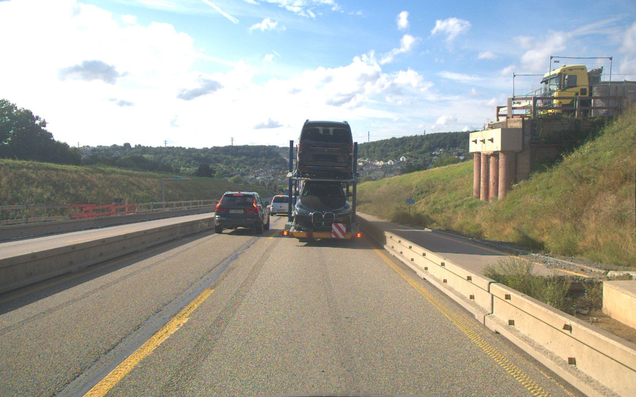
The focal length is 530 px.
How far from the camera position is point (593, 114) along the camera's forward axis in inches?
1198

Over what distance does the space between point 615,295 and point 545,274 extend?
1.77 metres

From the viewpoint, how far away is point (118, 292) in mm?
8223

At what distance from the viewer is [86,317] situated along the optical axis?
6.54 meters

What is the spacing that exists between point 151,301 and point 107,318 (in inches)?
44.0

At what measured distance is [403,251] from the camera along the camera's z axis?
1293cm

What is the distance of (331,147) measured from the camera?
663 inches

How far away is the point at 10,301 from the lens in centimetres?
747

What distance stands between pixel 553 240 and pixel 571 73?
20.4 metres

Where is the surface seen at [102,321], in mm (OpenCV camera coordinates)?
(-2633, 1432, 6387)

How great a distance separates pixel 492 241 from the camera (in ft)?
59.8

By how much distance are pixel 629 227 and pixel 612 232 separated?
96 centimetres

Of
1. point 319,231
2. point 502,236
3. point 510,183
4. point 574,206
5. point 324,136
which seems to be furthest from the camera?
point 510,183

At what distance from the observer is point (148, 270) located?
10.7 meters

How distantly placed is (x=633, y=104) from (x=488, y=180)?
8.82 metres

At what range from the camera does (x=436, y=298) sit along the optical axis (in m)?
8.01

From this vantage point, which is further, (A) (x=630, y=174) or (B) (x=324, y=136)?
(A) (x=630, y=174)

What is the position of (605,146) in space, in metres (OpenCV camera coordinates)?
(13.75, -2.25, 26.06)

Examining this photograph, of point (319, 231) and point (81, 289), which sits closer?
point (81, 289)

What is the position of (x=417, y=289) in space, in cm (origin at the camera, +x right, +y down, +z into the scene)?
(157, 150, 889)

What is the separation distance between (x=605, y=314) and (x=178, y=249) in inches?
413

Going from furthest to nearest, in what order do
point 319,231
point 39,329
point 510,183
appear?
1. point 510,183
2. point 319,231
3. point 39,329

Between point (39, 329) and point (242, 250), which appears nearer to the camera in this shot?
point (39, 329)
